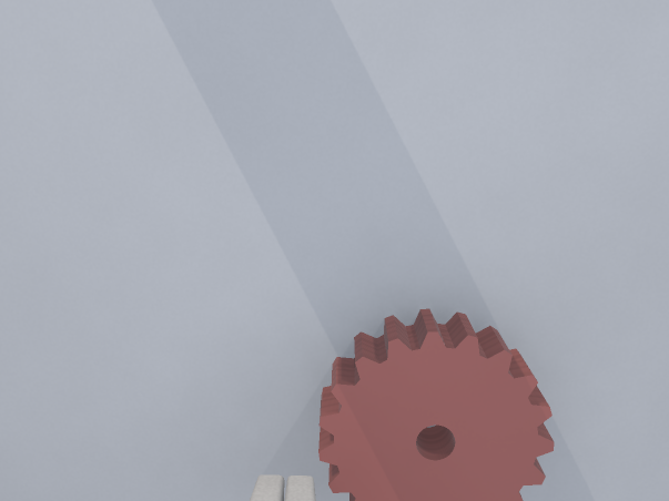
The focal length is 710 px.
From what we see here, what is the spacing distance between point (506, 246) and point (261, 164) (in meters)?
0.06

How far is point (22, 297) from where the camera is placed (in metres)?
0.17

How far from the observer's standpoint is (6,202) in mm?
160

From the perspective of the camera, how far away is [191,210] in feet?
0.52

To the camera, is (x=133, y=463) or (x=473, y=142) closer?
(x=473, y=142)

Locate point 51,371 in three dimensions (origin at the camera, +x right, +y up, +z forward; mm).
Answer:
(-68, -29, 170)

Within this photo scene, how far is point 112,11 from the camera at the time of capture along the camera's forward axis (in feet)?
0.49

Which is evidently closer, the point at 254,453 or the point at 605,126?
the point at 605,126

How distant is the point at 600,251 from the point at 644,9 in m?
0.05

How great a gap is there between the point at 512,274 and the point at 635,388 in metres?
0.04

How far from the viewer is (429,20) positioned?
0.490ft

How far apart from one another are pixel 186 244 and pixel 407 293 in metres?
0.05

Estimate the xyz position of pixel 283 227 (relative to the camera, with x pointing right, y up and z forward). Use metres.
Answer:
(-0.012, 0.005, 0.160)

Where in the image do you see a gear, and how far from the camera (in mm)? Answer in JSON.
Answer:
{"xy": [419, 396], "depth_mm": 154}

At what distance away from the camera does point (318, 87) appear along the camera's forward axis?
153mm

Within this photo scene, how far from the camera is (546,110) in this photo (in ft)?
0.50

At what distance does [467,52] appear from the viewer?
151 millimetres
